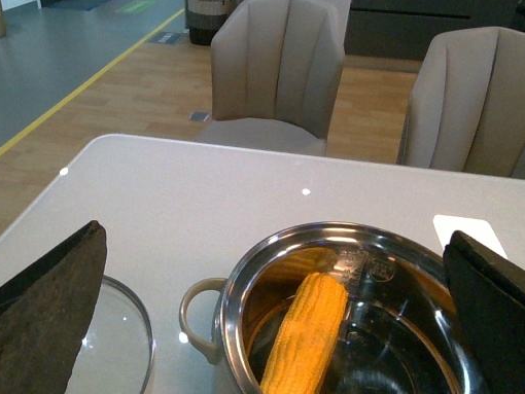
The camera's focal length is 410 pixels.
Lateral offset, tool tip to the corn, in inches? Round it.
2 in right
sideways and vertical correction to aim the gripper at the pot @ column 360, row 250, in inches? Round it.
5 in right; 9 in down
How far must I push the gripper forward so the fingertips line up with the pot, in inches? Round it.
9 in
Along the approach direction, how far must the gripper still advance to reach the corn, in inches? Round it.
6 in
